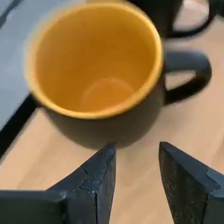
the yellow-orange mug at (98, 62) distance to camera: 17.5cm
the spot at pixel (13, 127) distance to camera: 56.4cm
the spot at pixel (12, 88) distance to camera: 133.3cm
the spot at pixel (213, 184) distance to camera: 6.1cm
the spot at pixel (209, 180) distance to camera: 6.3cm
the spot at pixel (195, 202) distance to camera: 6.5cm
